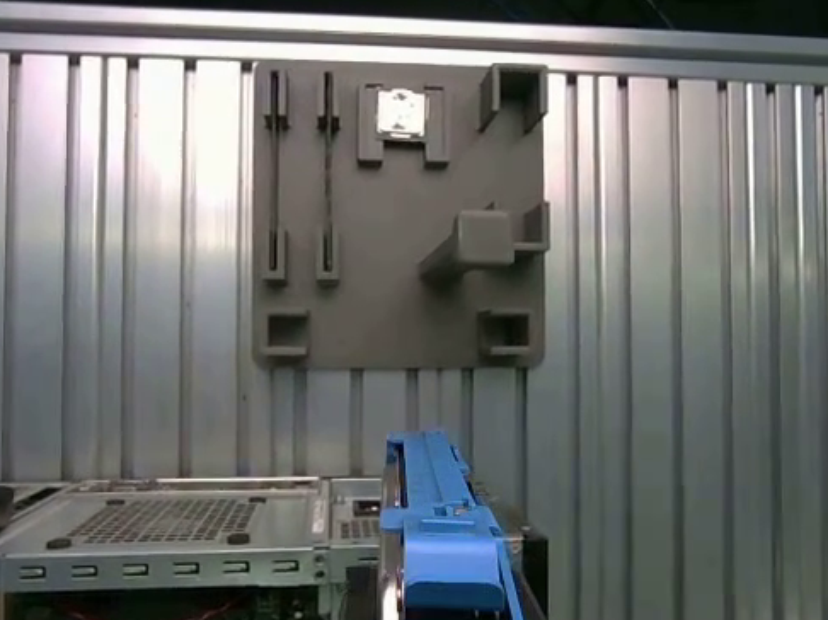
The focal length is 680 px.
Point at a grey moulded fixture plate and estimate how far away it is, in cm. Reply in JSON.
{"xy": [397, 220], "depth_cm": 47.6}
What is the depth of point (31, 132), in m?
0.465
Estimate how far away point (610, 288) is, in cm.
50.0
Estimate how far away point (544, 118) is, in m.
0.498
